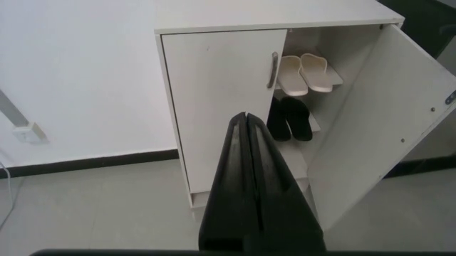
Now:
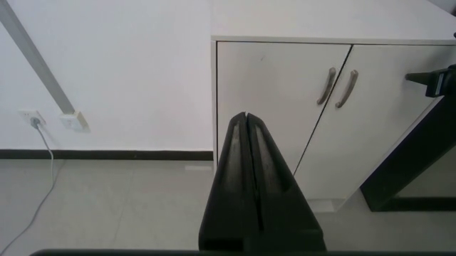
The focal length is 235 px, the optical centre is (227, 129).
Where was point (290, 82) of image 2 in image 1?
[238, 69]
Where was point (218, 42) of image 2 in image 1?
[162, 35]
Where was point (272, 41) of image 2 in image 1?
[214, 31]
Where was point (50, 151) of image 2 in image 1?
[6, 169]
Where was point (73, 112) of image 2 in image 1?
[26, 124]
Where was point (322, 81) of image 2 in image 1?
[268, 66]
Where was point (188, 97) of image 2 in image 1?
[149, 96]
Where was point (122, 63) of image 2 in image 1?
[74, 68]
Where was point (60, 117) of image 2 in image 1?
[13, 131]
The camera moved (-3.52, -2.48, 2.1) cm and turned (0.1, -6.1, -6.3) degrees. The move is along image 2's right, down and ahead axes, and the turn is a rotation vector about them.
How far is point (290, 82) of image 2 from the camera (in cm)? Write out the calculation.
Match in image 1: (238, 69)
Lens distortion: small
With the camera's turn undone = (238, 69) rotated by (-0.1, 6.1, 6.3) degrees = (270, 72)
Shift in x = 270 - 290 = -20 px
Pixels from centre = 270 - 227 = 43 px
Depth = (focal length × move right - pixels from centre × move ahead) / shift = (235 × (-3.52) - 43 × 2.1) / (-20) = (-827.2 - 90.3) / (-20) = -917.5 / (-20) = 45.9 cm
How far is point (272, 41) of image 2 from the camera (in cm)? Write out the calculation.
Match in image 1: (214, 31)
Lens distortion: small
With the camera's turn undone = (214, 31) rotated by (-0.1, 6.1, 6.3) degrees = (250, 32)
Shift in x = 250 - 272 = -22 px
Pixels from centre = 250 - 227 = 23 px
Depth = (focal length × move right - pixels from centre × move ahead) / shift = (235 × (-3.52) - 23 × 2.1) / (-22) = (-827.2 - 48.3) / (-22) = -875.5 / (-22) = 39.8 cm
